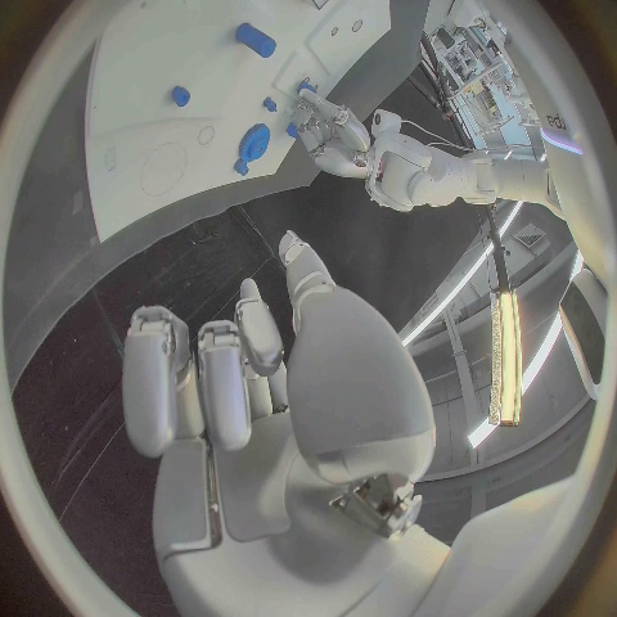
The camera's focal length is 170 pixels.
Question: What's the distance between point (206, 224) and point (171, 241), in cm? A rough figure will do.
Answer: The distance from point (206, 224) to point (171, 241) is 20 cm.

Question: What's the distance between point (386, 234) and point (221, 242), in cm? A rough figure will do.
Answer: The distance from point (386, 234) to point (221, 242) is 97 cm.

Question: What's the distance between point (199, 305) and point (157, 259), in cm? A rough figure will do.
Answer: The distance from point (199, 305) to point (157, 259) is 26 cm.

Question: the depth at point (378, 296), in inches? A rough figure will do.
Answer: The distance from the camera to point (378, 296) is 46 in.

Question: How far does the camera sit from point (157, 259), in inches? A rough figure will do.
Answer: In camera coordinates, point (157, 259) has a depth of 23 in.

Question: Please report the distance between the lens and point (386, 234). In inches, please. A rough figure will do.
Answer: In camera coordinates, point (386, 234) has a depth of 39 in.

